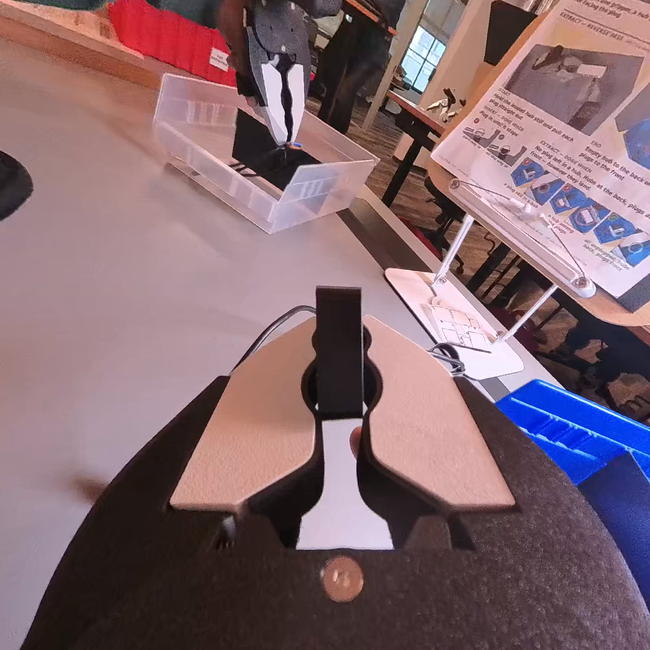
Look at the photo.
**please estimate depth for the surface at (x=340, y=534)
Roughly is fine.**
220 mm

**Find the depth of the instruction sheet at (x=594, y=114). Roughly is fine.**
359 mm

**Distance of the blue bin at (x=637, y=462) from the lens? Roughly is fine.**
286 mm

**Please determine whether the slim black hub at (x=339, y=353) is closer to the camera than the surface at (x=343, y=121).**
Yes

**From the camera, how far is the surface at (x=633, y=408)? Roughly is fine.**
2089 mm

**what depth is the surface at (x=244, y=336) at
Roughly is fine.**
317 mm

